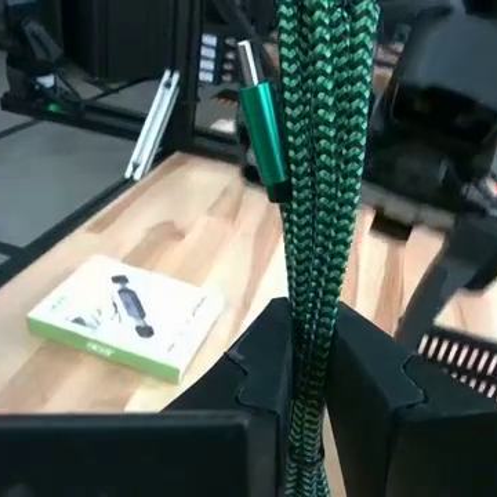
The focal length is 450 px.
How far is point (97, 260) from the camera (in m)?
0.369
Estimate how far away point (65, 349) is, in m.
0.307
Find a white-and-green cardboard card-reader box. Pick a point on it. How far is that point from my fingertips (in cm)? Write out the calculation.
Where the fingertips would meet: pixel (315, 320), depth ≈ 10.9 cm
White-and-green cardboard card-reader box: pixel (124, 312), depth ≈ 32.4 cm
Forward = object depth − fingertip depth = 32.4 − 10.9 = 21.5 cm
Right of the fingertips ≈ -11.6 cm
Down from the fingertips ≈ 3.1 cm
Distance = √(forward² + right² + down²) = √(21.5² + (-11.6)² + 3.1²) = 24.6 cm
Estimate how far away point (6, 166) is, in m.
2.282
